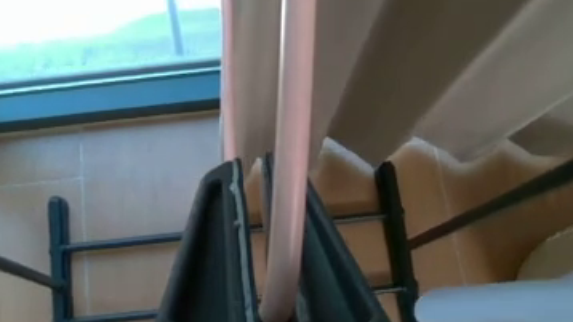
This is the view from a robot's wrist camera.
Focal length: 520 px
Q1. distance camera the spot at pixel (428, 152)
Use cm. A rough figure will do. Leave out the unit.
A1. 128

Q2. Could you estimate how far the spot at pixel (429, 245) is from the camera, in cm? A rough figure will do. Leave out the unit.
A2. 121

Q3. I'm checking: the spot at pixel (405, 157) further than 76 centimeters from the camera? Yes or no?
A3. Yes

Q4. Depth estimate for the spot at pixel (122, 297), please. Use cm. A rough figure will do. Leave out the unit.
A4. 109

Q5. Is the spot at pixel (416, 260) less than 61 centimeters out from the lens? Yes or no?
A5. No

